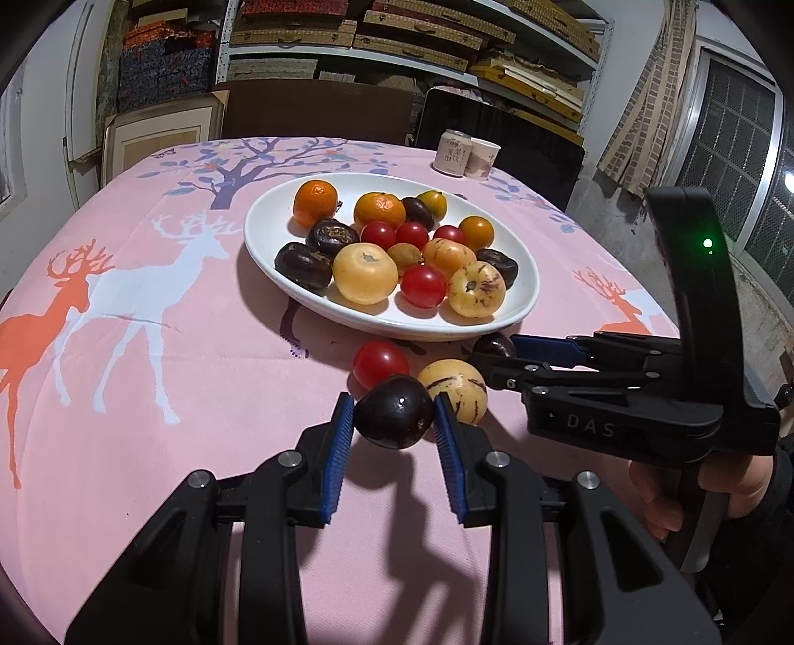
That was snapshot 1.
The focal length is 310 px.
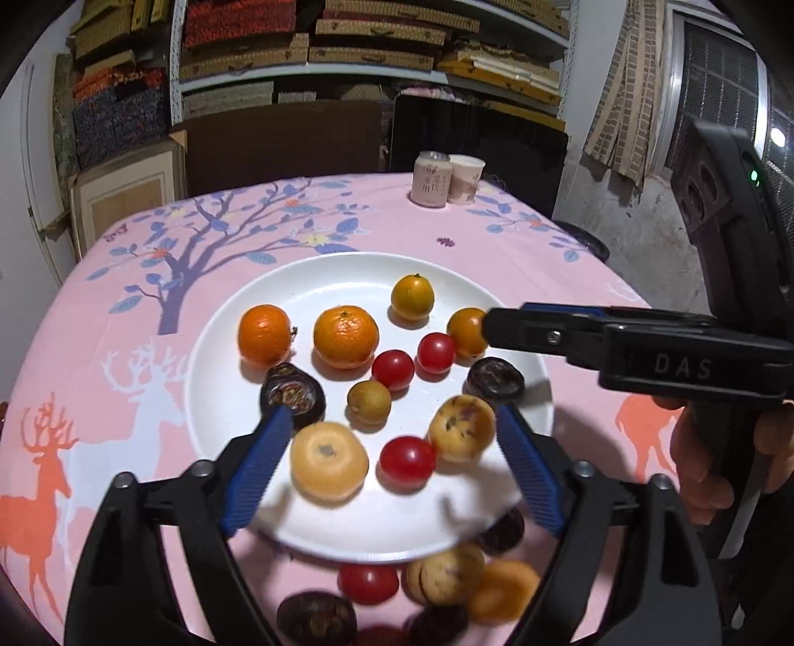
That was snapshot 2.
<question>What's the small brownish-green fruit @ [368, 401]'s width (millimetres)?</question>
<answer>27 mm</answer>
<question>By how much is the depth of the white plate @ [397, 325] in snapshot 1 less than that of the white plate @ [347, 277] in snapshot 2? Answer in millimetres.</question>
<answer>129 mm</answer>
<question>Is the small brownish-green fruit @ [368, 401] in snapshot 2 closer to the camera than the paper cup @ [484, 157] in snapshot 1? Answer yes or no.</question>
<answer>yes</answer>
